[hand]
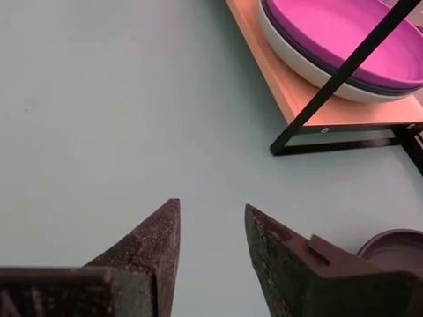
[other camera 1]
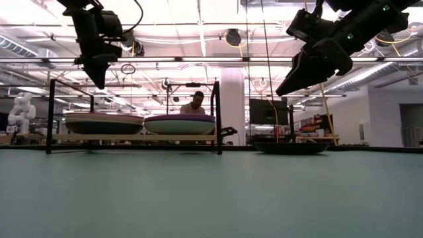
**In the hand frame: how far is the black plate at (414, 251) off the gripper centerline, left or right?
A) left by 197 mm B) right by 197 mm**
B) right by 197 mm

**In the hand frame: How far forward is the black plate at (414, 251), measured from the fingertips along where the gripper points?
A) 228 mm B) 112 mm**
B) 112 mm

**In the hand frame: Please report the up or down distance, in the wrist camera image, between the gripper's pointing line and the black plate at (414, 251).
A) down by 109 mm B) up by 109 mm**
A) down by 109 mm

